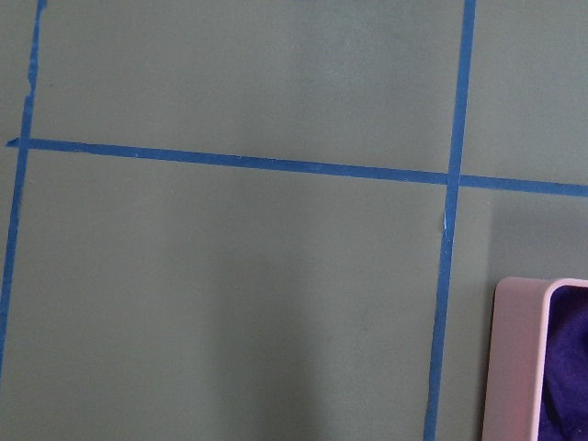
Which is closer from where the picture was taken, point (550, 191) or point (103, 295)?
point (550, 191)

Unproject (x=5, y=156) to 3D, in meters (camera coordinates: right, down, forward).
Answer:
(-0.281, -0.061, 0.411)

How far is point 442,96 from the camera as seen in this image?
0.380 m

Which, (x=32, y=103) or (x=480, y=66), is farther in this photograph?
(x=32, y=103)

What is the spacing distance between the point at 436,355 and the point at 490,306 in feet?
0.207

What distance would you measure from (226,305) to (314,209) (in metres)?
0.119

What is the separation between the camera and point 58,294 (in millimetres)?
401

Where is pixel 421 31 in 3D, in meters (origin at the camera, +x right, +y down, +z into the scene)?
(0.114, -0.169, 0.383)

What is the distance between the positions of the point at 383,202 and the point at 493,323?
5.48 inches

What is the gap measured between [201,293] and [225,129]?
154 mm

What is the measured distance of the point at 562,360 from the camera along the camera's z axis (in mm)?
333

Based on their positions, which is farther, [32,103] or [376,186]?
[32,103]

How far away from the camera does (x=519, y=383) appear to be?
0.301 m

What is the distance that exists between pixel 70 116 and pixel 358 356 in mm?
352

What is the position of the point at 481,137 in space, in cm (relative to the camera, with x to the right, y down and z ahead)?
(16.5, -7.2, 37.6)

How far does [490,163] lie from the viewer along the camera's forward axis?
0.375 m

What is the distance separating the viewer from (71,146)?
40.6 centimetres

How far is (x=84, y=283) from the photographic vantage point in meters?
0.400

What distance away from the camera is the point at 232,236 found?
15.38 inches

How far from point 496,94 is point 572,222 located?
13.0 cm

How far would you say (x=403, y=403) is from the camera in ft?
1.228
